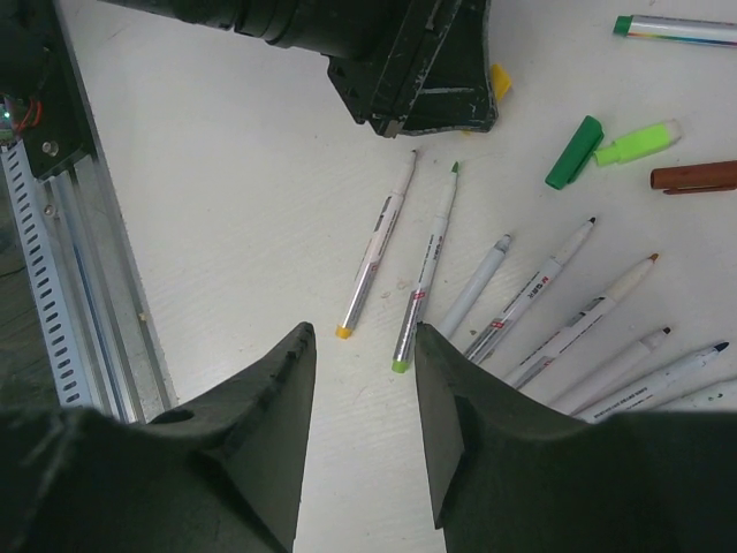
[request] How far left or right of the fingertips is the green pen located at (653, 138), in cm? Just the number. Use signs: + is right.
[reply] +15.2
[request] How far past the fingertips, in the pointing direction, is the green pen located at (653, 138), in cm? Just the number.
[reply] 12.6
